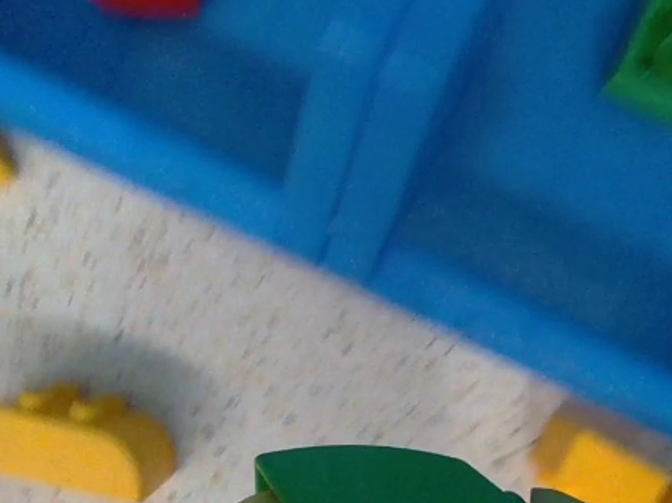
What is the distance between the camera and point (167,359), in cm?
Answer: 21.6 centimeters
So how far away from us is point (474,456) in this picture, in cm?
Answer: 20.6 centimeters
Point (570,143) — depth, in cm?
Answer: 20.9 centimeters
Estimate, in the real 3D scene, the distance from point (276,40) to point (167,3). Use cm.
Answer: 3.6 centimeters
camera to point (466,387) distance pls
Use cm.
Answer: 20.8 centimeters
